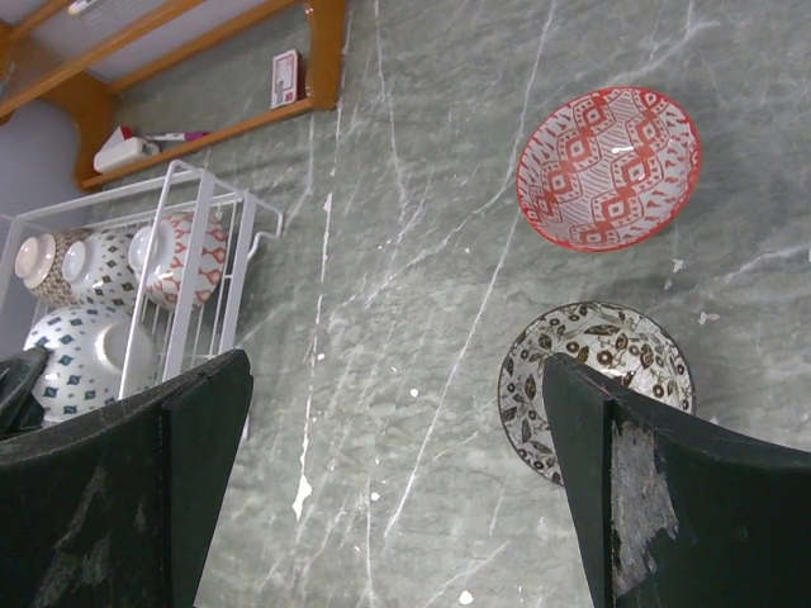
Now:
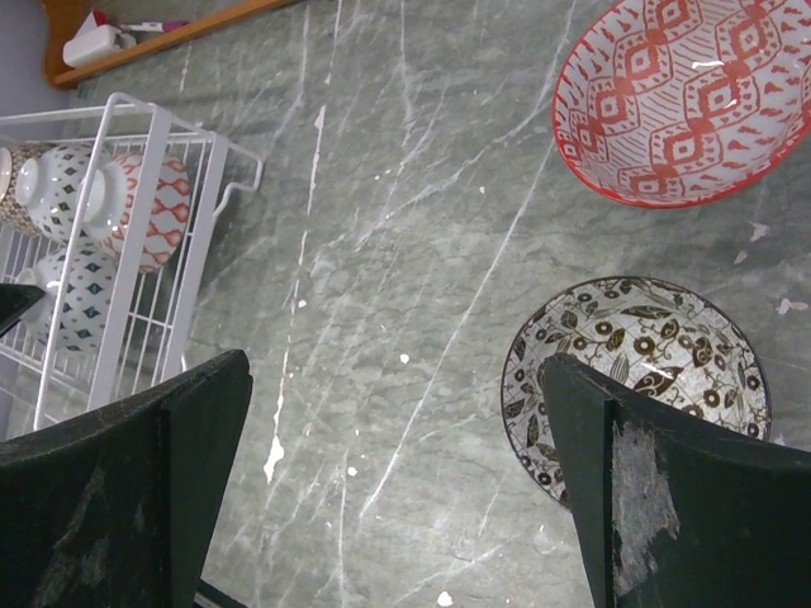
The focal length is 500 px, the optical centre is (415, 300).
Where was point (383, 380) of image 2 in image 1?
[397, 413]
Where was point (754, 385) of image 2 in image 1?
[681, 371]
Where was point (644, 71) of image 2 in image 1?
[580, 156]
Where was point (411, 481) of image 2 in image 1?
[428, 497]
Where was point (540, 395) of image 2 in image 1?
[529, 404]
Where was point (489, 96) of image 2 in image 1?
[467, 179]
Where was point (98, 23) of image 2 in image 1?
[125, 136]
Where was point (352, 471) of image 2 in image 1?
[375, 496]
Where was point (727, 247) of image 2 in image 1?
[657, 278]
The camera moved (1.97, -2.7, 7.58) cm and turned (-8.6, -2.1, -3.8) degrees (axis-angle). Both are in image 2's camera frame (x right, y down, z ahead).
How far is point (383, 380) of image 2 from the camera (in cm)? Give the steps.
Same point in image 1: (397, 413)
Lens distortion: small
With the camera's turn undone = (397, 413) rotated by (8.6, 2.1, 3.8) degrees = (411, 335)
Disparity in y = 335 - 380 = -45 px
Pixels from centre = 335 - 300 = 35 px
Depth = (focal length * move down - pixels from centre * move ahead) / disparity = (500 * (-2.7) - 35 * 7.58) / (-45) = (-1350 - 265.3) / (-45) = -1615.3 / (-45) = 35.9 cm
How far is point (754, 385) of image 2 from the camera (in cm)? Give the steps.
Same point in image 1: (681, 371)
Lens distortion: small
With the camera's turn undone = (681, 371) rotated by (8.6, 2.1, 3.8) degrees = (699, 314)
Disparity in y = 314 - 385 = -71 px
Pixels from centre = 314 - 300 = 14 px
Depth = (focal length * move down - pixels from centre * move ahead) / disparity = (500 * (-2.7) - 14 * 7.58) / (-71) = (-1350 - 106.12) / (-71) = -1456.12 / (-71) = 20.5 cm
